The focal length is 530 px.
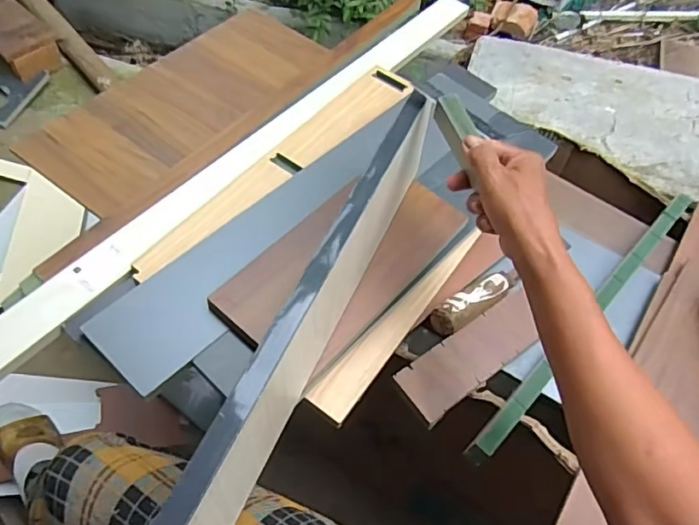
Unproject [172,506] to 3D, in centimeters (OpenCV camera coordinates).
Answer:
(-9.9, 13.7, 29.9)

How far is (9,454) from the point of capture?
30.14 inches

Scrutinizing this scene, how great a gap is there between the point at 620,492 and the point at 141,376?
0.38 meters

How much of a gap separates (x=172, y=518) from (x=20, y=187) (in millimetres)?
1254

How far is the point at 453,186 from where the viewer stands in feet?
1.53

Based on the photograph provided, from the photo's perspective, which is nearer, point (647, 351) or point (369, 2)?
point (647, 351)

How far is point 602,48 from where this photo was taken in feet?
5.63

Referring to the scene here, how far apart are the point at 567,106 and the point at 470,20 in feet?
1.56

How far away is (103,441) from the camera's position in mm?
456

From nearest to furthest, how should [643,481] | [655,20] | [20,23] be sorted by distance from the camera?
1. [643,481]
2. [20,23]
3. [655,20]

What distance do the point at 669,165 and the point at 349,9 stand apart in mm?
984

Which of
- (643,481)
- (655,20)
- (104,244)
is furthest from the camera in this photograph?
(655,20)

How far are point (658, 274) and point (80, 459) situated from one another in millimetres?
659

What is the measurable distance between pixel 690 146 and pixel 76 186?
4.995 feet

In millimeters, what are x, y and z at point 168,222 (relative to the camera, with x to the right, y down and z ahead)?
(-202, -45, 595)

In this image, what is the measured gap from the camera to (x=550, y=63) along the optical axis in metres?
1.57

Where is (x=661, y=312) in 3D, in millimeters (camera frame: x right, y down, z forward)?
(352, 57, 602)

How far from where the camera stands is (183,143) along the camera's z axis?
687 millimetres

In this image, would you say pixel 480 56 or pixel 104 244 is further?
pixel 480 56

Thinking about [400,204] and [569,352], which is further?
[400,204]

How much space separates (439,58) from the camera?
1668mm

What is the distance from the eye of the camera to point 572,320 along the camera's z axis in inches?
14.65

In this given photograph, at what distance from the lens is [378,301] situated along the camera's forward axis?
0.53 meters
